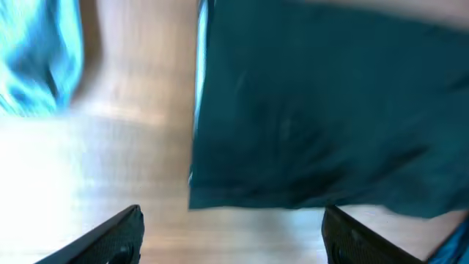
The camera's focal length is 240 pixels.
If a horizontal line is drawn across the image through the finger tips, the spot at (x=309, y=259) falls below it.
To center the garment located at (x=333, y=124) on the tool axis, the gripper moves 12.5cm right and 5.1cm down.
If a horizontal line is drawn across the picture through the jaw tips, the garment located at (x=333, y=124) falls above it.
